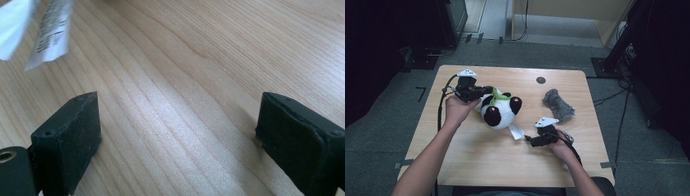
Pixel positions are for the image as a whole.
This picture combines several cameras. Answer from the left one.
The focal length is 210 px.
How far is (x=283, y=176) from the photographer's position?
0.10 meters

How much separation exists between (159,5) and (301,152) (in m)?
0.12

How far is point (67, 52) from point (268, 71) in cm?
12.0

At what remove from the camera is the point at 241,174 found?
0.318 ft

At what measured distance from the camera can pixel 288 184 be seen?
0.10 metres

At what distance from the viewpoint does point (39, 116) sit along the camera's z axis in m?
0.10

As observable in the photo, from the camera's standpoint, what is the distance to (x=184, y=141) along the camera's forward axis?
0.10 m

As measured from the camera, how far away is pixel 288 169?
74 mm

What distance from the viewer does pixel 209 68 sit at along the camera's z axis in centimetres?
12.3

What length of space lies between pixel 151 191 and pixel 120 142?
27 mm

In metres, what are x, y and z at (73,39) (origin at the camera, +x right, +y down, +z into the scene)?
(-0.063, -0.037, 0.129)

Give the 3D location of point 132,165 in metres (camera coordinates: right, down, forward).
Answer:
(-0.019, 0.031, 0.096)

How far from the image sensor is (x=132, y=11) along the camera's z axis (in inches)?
5.60

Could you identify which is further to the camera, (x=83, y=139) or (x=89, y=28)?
(x=89, y=28)

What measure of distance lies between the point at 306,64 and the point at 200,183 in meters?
0.09

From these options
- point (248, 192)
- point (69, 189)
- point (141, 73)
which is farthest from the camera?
point (141, 73)

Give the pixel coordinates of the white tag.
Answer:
(49, 25)

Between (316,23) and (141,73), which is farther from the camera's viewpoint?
(316,23)
